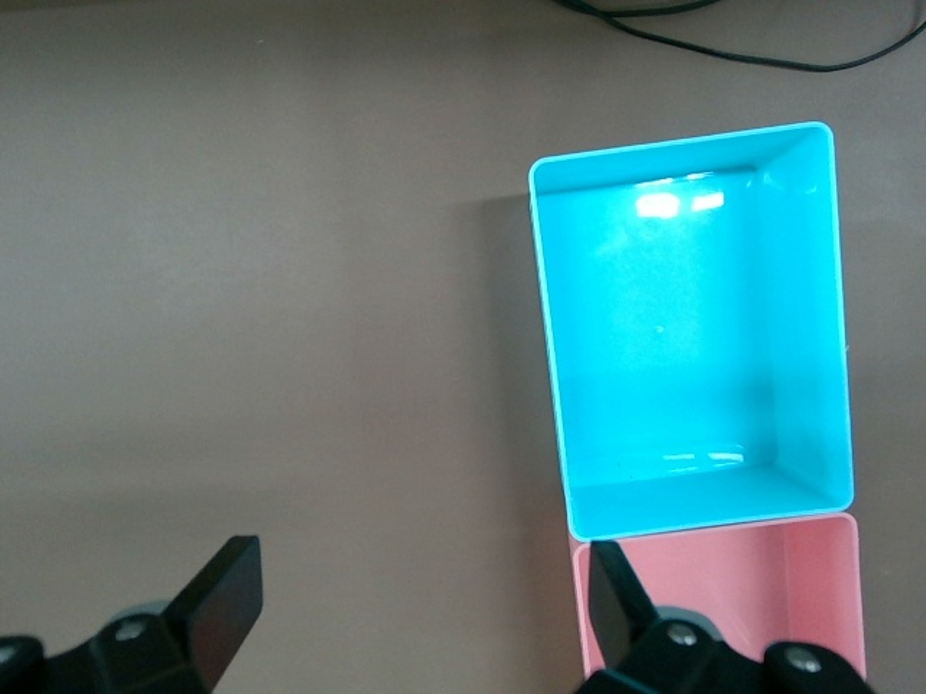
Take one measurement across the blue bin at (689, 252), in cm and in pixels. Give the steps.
Real size ≈ 32.1 cm
Edge pixels: (677, 141), (722, 523)
Size in pixels = √((722 − 677)² + (523 − 141)²) = 385 px
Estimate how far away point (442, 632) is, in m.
0.585
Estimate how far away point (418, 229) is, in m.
0.545
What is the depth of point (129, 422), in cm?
56.9
